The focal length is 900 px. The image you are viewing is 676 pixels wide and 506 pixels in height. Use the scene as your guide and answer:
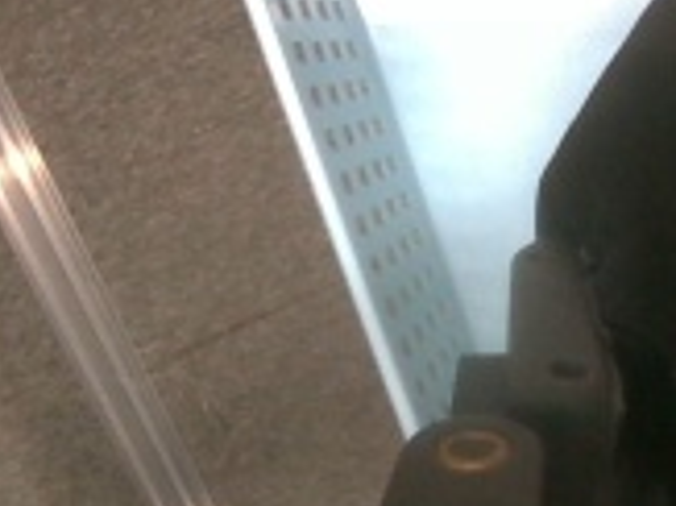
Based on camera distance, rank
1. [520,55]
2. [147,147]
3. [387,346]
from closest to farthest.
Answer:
[387,346] → [520,55] → [147,147]

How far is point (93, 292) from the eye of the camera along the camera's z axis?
46.55 inches

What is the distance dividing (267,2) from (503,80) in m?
0.104

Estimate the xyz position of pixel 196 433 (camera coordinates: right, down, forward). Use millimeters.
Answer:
(-170, 229, 1208)

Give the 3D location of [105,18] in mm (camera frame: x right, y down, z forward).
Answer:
(-253, -265, 1096)

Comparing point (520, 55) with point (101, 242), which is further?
point (101, 242)

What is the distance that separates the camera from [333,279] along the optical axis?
1105mm

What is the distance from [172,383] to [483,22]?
36.52 inches

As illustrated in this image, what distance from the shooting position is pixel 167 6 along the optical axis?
107.2cm

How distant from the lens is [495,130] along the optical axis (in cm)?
35.1

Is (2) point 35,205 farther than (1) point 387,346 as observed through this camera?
Yes

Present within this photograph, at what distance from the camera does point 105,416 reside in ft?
4.019

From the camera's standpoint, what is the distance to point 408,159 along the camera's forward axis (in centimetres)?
36.0

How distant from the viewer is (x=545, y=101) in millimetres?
342

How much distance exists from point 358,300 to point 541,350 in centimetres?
21.2

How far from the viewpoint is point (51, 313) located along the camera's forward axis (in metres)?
1.206

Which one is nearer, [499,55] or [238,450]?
[499,55]

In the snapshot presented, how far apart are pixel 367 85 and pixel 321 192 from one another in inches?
2.69

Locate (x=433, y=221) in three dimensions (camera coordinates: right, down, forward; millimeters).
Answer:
(40, -13, 367)

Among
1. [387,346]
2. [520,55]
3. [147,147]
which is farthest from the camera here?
[147,147]

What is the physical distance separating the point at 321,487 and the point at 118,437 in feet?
0.870

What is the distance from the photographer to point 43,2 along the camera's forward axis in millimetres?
1112

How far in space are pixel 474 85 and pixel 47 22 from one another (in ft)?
2.875
